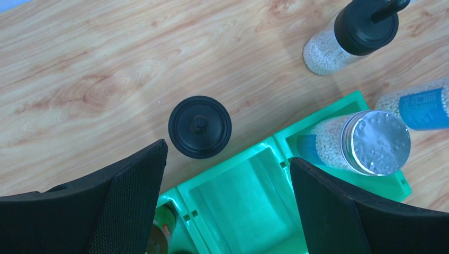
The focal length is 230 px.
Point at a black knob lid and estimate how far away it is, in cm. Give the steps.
Location: (200, 126)
Edge pixels: (168, 127), (231, 127)
Apparent size = 231 − 168 = 63 px
Actual size ≈ 6.0 cm
Depth = focal length × actual size / apparent size = 230 × 6.0 / 63 = 21.9 cm
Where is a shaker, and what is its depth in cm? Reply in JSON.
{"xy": [357, 142], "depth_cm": 19.0}
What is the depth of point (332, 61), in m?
0.30
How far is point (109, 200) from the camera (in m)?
0.08
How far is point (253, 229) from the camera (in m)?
0.33
